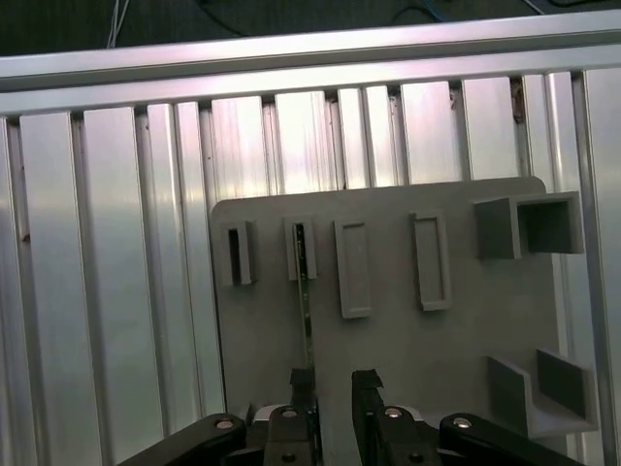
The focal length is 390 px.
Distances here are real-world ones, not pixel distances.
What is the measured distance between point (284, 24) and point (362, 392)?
1.145m

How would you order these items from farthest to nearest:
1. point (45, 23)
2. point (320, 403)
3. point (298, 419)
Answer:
1. point (45, 23)
2. point (320, 403)
3. point (298, 419)

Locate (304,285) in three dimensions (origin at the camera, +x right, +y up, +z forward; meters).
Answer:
(-0.003, -0.027, 0.221)

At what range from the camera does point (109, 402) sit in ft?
0.770

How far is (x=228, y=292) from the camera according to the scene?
23.1 cm

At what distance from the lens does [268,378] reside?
0.230 meters

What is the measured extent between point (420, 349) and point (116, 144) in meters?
0.225

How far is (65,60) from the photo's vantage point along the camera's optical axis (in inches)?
9.23

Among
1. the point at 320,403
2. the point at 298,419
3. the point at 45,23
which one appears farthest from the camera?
the point at 45,23

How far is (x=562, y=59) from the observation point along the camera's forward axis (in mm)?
243

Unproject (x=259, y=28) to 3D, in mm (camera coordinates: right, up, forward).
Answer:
(-138, 588, 1069)

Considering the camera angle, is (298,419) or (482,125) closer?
(298,419)

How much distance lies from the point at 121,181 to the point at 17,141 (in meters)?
0.073

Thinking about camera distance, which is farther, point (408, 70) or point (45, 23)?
point (45, 23)

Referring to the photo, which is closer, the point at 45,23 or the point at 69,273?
the point at 69,273

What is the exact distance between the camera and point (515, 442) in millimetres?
99

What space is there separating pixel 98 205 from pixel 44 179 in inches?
1.48

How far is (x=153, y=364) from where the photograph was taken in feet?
0.772

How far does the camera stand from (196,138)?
23.9 cm

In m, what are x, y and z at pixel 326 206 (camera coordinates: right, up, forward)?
(0.011, 0.019, 0.231)

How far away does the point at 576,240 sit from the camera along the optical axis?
0.197m

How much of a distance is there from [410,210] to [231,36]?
1038 mm

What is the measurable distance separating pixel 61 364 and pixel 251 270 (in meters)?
0.135
